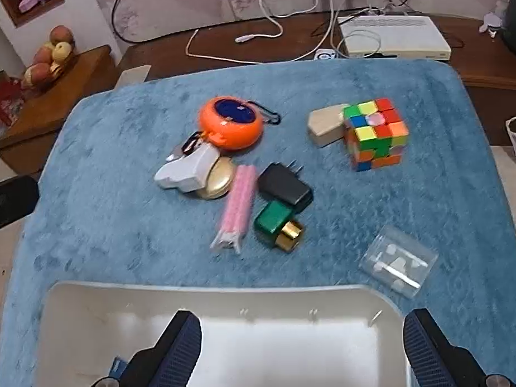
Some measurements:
From the image, the width of the orange round case near (231, 123) is estimated at 74 millimetres.
Measured from the camera, the orange round case near (231, 123) is 365 millimetres away.
